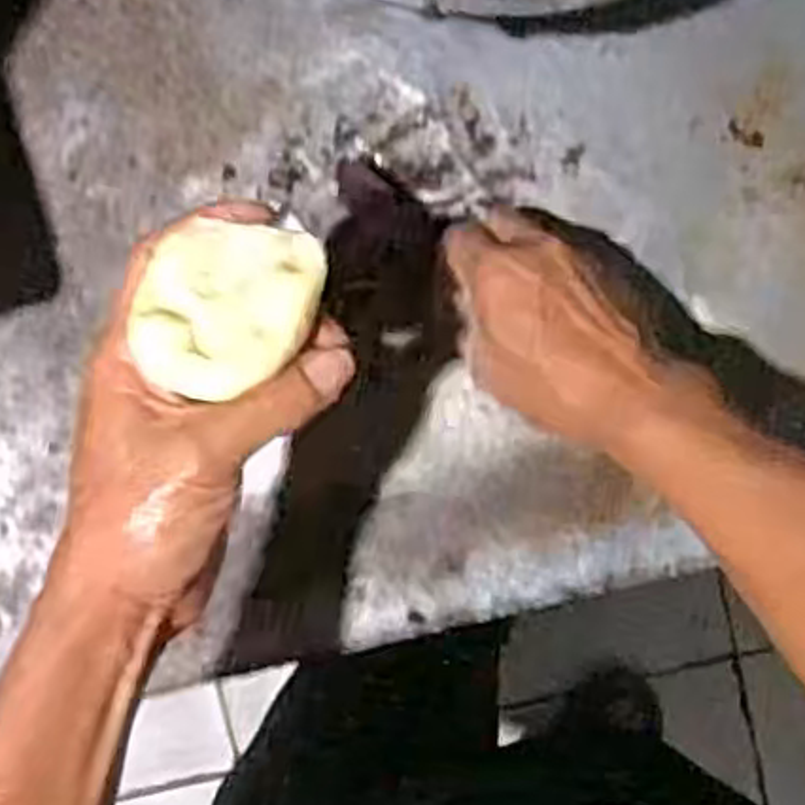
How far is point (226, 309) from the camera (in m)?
0.402
